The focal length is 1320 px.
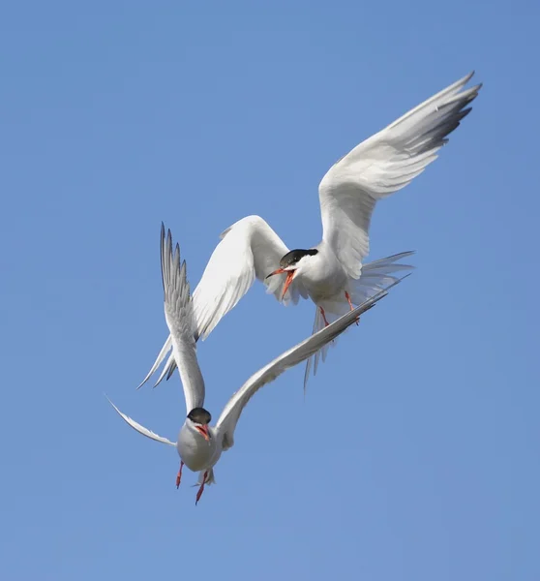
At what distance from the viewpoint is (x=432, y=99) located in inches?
550

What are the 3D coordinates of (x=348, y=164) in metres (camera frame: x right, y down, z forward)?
(0.85, -1.37, 14.27)

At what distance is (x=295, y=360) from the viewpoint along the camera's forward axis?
10.8 metres

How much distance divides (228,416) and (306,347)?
0.94 metres

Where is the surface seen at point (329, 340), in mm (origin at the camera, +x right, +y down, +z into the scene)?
(494, 413, 10930)

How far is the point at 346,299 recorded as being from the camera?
1460cm

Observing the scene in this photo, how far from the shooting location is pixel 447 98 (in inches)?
544

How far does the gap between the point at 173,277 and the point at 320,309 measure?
322 centimetres

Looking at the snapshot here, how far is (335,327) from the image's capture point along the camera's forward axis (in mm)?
10766

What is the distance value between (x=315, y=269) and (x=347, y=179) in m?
1.09

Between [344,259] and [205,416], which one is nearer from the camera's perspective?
[205,416]

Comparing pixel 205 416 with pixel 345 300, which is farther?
pixel 345 300

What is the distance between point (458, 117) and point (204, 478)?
4.87 metres

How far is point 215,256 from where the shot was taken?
14672mm

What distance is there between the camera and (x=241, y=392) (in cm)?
1084

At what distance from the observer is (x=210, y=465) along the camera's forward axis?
35.9 feet

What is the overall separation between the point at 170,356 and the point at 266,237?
211cm

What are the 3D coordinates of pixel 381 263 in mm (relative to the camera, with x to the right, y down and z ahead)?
(1268, -302, 14953)

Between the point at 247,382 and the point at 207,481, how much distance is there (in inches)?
49.0

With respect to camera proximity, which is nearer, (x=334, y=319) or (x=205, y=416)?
(x=205, y=416)

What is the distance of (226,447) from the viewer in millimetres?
11312
